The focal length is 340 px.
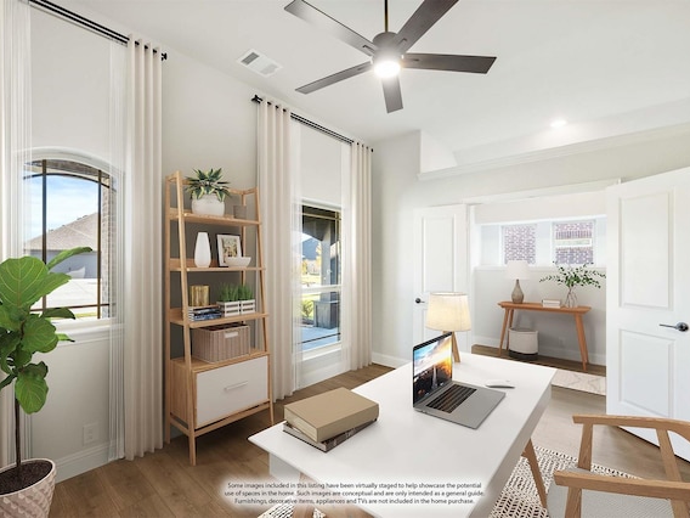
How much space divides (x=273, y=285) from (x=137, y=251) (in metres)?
1.15

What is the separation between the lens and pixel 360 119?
12.3ft

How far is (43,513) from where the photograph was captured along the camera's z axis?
1578mm

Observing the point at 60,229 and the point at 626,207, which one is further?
the point at 626,207

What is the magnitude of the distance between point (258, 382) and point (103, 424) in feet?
3.18

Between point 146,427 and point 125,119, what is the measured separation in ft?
6.68

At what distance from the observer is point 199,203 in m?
2.44

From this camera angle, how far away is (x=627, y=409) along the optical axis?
2.57m

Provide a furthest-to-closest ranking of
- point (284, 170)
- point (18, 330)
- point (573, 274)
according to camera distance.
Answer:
point (573, 274)
point (284, 170)
point (18, 330)

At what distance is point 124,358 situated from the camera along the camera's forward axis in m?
2.23

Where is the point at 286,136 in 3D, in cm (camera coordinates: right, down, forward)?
(-56, -117, 325)

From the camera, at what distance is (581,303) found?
4.49 m

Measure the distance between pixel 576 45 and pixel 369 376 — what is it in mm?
3550

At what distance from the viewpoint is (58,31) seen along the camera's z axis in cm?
204

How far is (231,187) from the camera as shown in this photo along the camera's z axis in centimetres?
293

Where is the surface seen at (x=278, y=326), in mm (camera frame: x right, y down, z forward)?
(-608, 624, 3146)

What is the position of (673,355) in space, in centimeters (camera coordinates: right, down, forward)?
(226, 67, 226)

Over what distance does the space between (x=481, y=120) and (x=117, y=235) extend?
369 centimetres

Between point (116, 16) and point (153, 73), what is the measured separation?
36 centimetres

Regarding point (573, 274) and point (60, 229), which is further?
point (573, 274)

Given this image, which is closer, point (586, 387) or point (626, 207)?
point (626, 207)

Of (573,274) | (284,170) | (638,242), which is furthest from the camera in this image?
(573,274)

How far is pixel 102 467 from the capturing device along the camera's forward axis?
2147 mm
